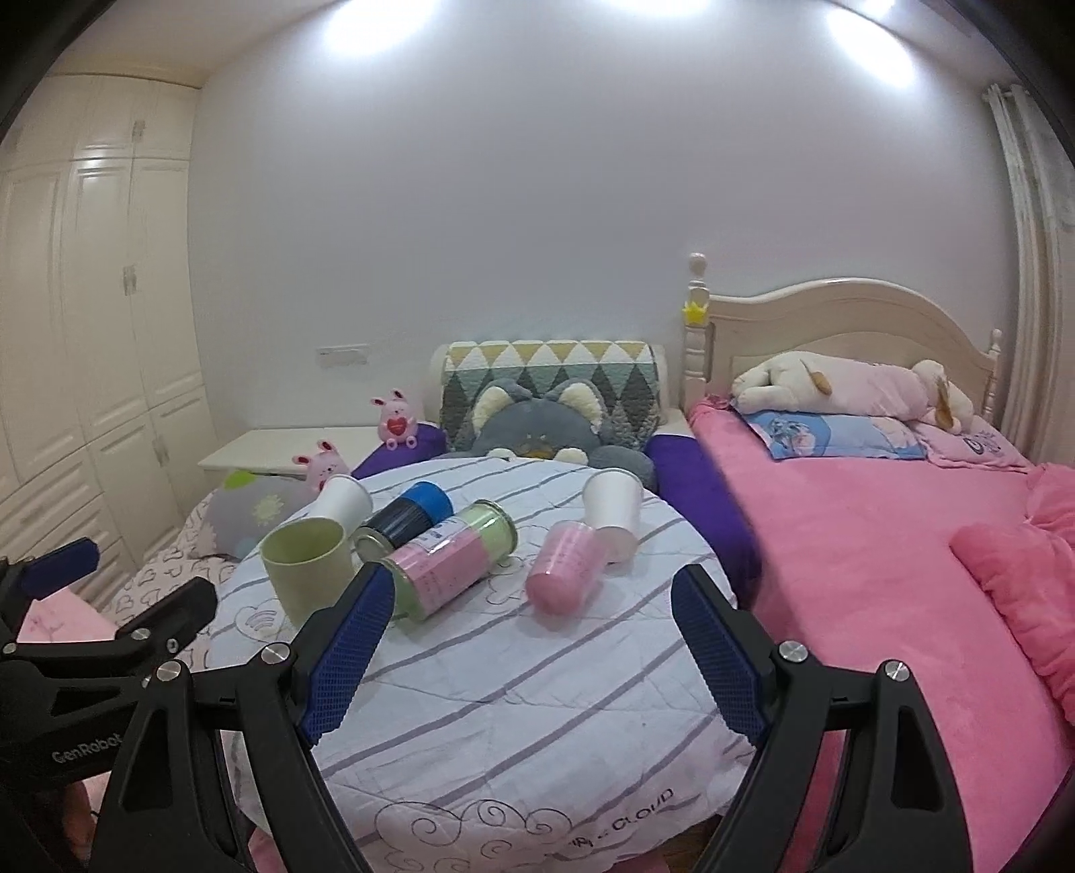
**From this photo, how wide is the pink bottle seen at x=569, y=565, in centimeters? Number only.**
6

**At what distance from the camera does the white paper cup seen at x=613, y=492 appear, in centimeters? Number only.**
43

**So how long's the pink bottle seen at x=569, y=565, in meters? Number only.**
0.08

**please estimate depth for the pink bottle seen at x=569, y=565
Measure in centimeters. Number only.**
34

